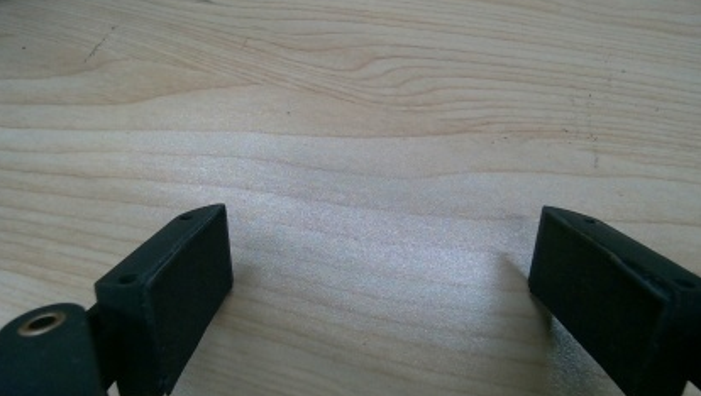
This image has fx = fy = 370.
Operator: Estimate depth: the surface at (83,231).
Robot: 5.6 inches
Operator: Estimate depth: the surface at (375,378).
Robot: 4.7 inches
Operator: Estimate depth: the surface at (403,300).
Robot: 5.2 inches
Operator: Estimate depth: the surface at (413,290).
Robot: 5.2 inches
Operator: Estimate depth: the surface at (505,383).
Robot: 4.7 inches
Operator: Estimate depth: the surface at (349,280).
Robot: 5.3 inches
